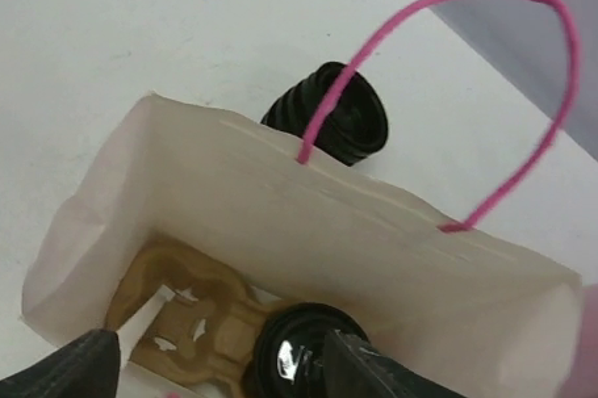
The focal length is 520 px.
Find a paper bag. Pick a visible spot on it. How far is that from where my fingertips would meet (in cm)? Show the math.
Where the fingertips would meet: at (211, 314), depth ≈ 14.9 cm
Paper bag: at (383, 251), depth ≈ 28.5 cm
Forward = object depth − fingertip depth = 28.5 − 14.9 = 13.6 cm
Right of the fingertips ≈ 9.2 cm
Down from the fingertips ≈ -1.7 cm
Straight-line distance = √(forward² + right² + down²) = √(13.6² + 9.2² + (-1.7)²) = 16.5 cm
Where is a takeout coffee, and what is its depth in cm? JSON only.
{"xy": [300, 363], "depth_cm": 35.6}
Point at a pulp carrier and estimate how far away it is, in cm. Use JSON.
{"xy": [192, 317], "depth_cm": 44.6}
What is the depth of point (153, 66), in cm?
52.8
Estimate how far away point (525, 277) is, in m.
0.241
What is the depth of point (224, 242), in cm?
38.2
